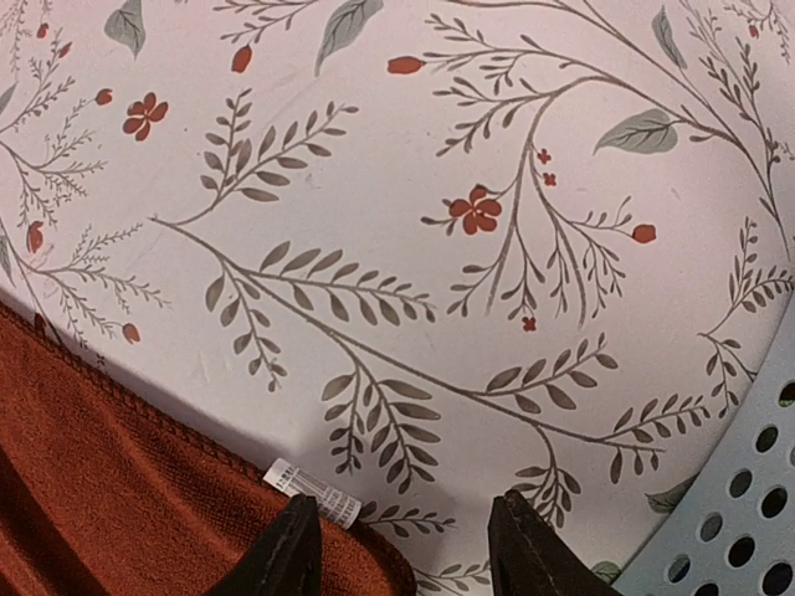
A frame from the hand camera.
Operator: What is the distance that the fingertips are from the small white label?
A. 5.1 centimeters B. 7.3 centimeters C. 3.5 centimeters
Robot: C
Operator: How far are the fingers' ends from the reddish-brown towel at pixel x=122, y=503?
A. 9.6 centimeters B. 16.7 centimeters
Robot: A
